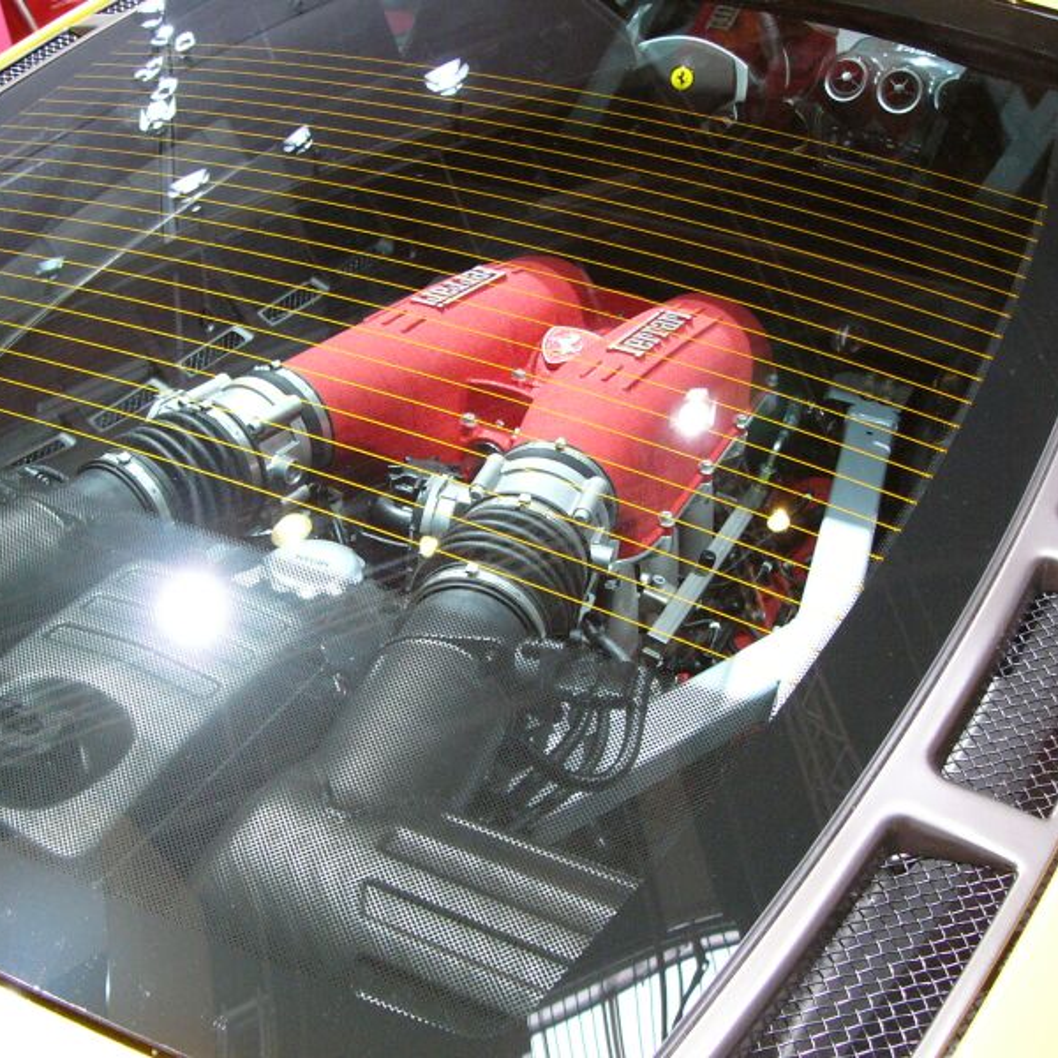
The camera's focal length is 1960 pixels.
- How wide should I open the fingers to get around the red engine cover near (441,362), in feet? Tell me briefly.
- 0.5 ft wide.
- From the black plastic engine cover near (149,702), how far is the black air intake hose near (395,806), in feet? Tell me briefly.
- Around 0.7 ft.
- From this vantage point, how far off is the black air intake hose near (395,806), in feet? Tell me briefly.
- Maybe 4.6 ft.
